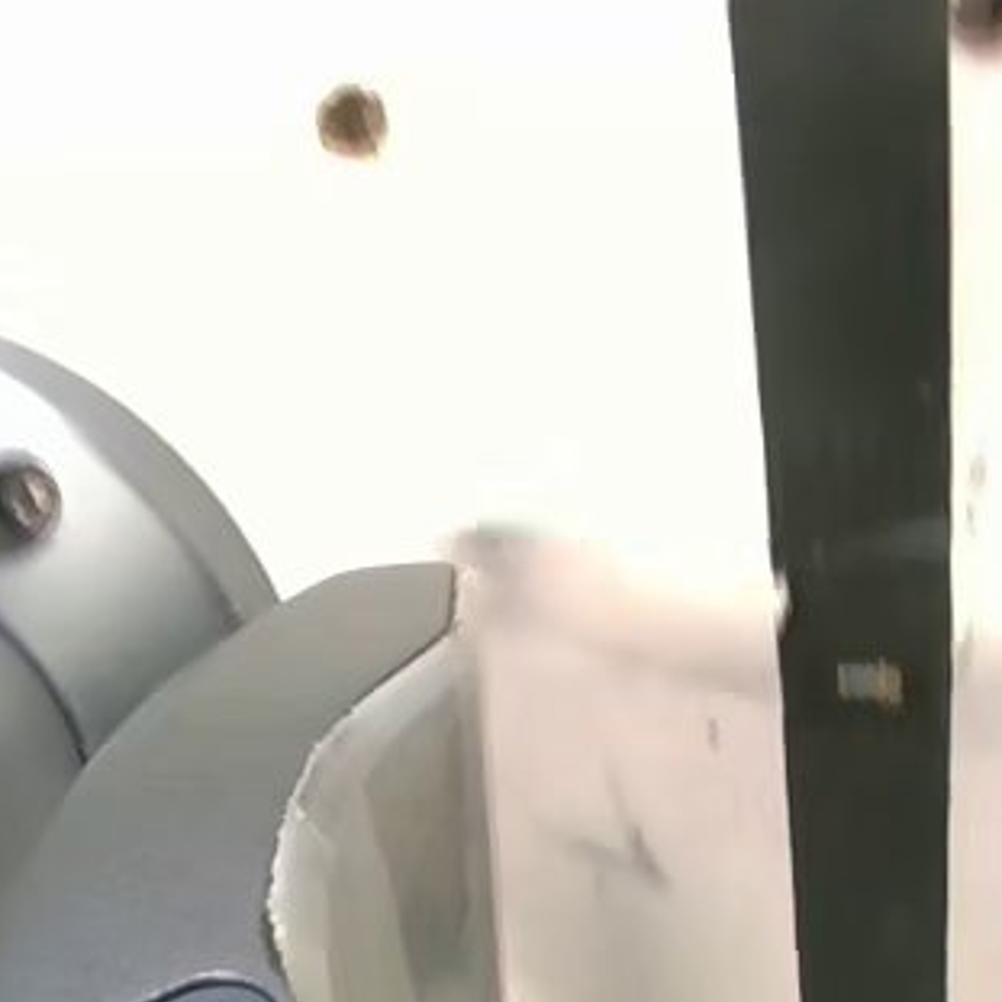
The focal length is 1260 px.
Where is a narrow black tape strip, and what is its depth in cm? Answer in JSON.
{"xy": [839, 14], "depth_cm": 11.9}
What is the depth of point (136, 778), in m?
0.090
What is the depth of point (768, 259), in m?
0.132
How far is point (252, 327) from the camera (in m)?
0.151
